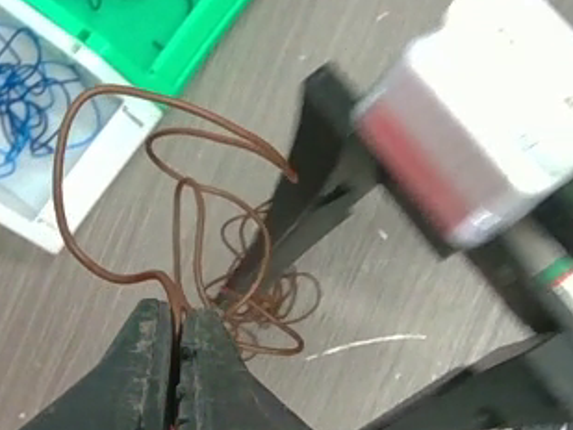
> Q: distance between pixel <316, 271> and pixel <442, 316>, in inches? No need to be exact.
3
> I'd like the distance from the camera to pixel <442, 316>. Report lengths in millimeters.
545
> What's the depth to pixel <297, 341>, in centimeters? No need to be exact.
54
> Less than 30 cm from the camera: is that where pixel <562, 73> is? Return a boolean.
true
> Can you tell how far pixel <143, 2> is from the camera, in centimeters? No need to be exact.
57
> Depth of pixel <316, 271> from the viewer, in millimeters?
550
